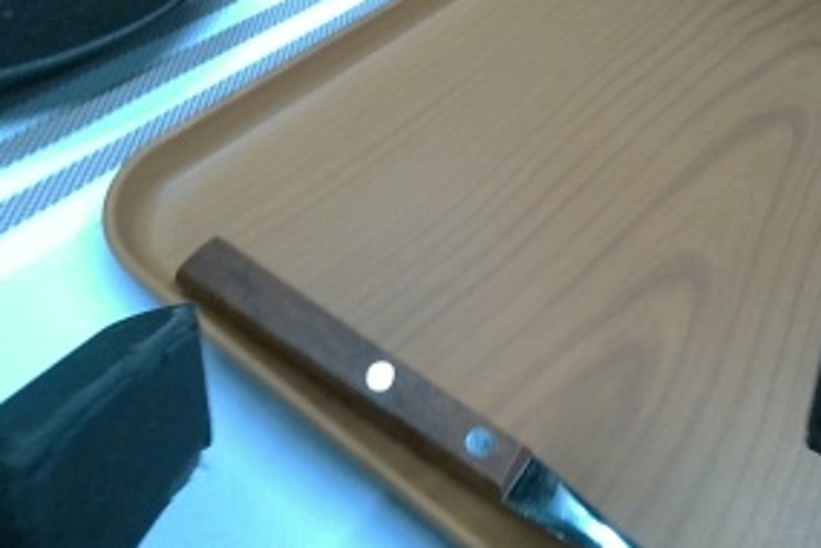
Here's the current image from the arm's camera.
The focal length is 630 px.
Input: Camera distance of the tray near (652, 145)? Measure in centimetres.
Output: 22.2 cm
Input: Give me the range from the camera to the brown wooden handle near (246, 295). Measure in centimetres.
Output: 15.5 cm
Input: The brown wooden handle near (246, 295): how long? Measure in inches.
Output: 3.8 in
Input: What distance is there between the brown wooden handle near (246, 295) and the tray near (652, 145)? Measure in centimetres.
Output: 14.9 cm
